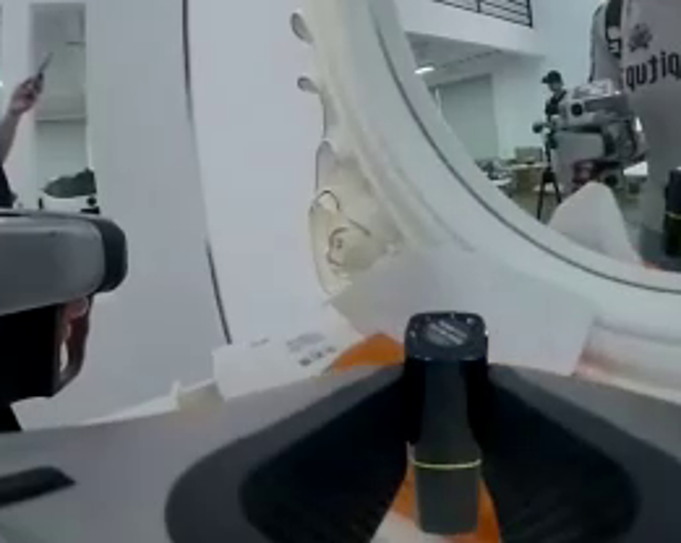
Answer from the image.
The point at 468,66 and the point at 168,173: distance in meters? Leave out the unit.
3.593
Would you say the point at 439,241 is behind the point at 468,66, depth-wise, from the camera's view?
No.
Which is closer to where the photo was taken from, the point at 392,35 or the point at 559,298?
point at 559,298
